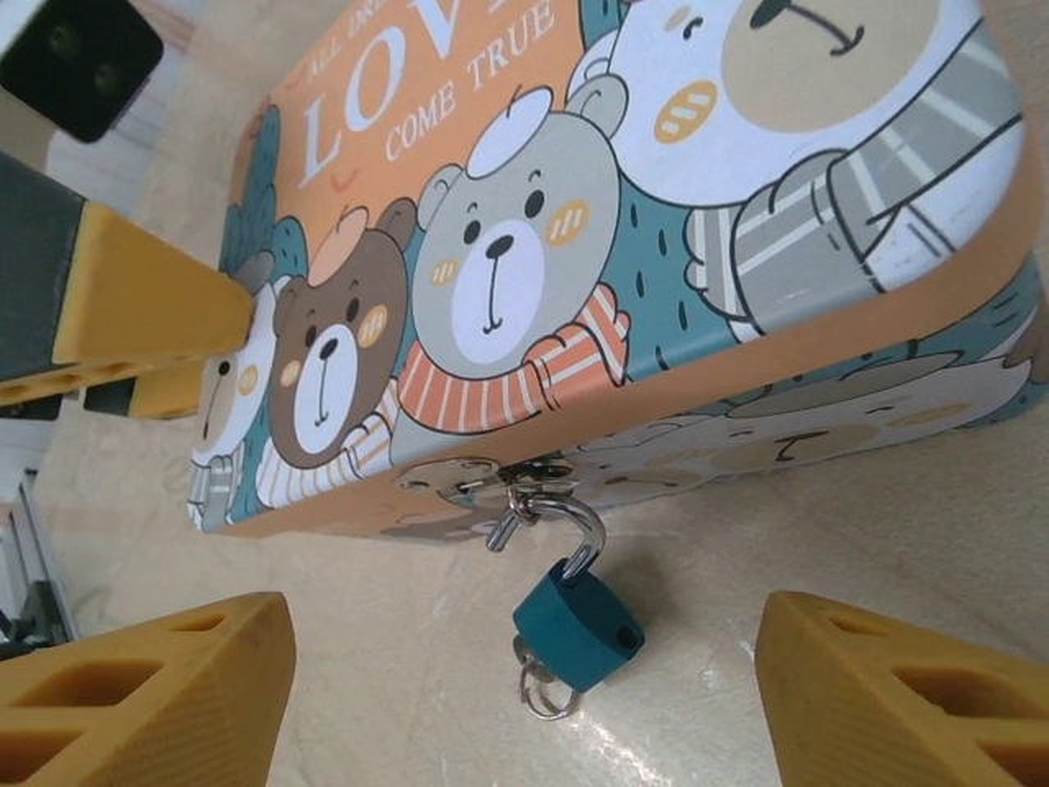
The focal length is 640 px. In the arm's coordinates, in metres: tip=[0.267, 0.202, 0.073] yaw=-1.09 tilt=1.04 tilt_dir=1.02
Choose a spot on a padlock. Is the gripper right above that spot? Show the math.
Padlock: at (577, 620)
Spot straight below the gripper: (718, 635)
Offset right in the picture ≈ -0.019 m
Offset up in the picture ≈ 0.003 m
Picture right, in the arm's axes = (cos(yaw), sin(yaw)) = (cos(-1.09), sin(-1.09)) = (0.462, -0.887)
Picture up, in the arm's axes = (-sin(yaw), cos(yaw)) = (0.887, 0.462)
Move = offset right · picture right + offset up · picture up = -0.019 · (0.462, -0.887) + 0.003 · (0.887, 0.462) = (-0.006, 0.018) m
New position = tip + move = (0.267, 0.202) + (-0.006, 0.018) = (0.261, 0.220) m
Length of the move = √((-0.006)² + 0.018²) = 0.019 m
Lined up (within 0.02 m)? 0.019 < 0.02, so yes
